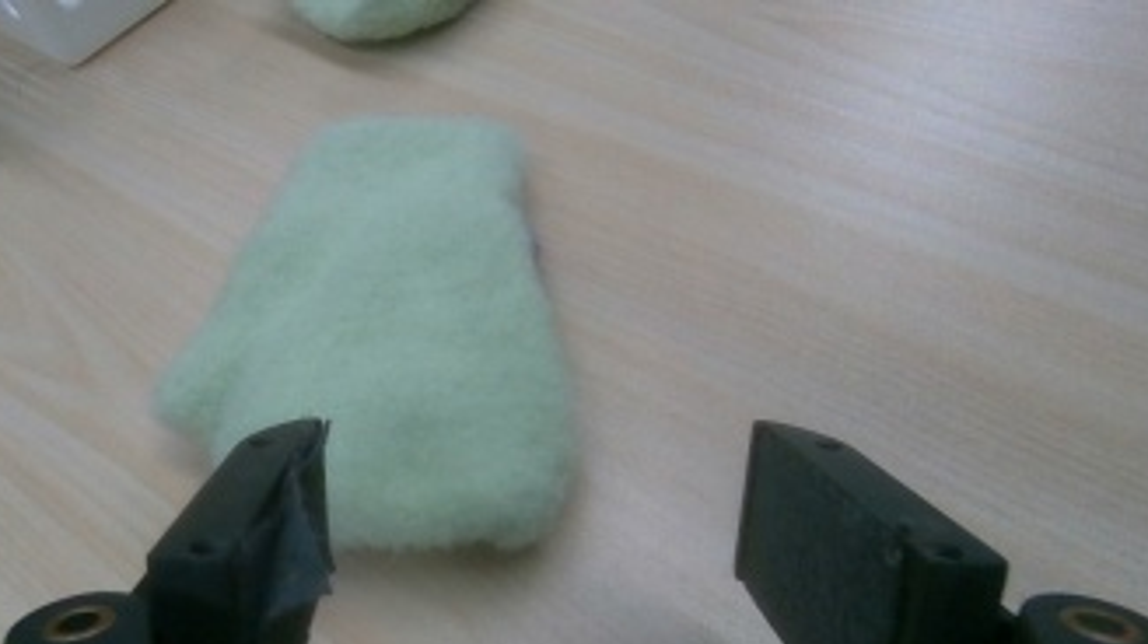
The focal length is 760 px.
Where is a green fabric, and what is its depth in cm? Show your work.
Location: (376, 330)
Endpoints: (197, 334), (554, 334)
Size in pixels = 554 - 197 = 357 px
Real size ≈ 8.0 cm
Depth = focal length · real size / size in pixels = 760 · 8.0 / 357 = 17.0 cm
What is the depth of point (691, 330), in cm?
15.9
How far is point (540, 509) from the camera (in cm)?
13.8
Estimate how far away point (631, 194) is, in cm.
18.2
